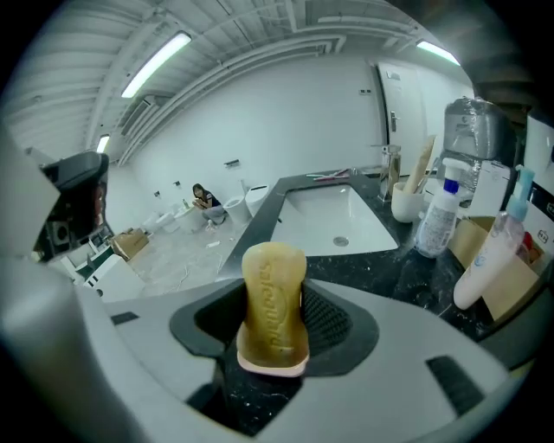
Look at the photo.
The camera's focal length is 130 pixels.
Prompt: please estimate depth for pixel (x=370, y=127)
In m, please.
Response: 1.65

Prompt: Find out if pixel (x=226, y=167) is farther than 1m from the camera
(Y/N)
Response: Y

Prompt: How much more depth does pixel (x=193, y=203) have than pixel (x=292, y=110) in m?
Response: 0.59

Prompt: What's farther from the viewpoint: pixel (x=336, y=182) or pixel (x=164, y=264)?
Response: pixel (x=164, y=264)

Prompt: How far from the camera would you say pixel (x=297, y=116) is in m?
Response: 1.81

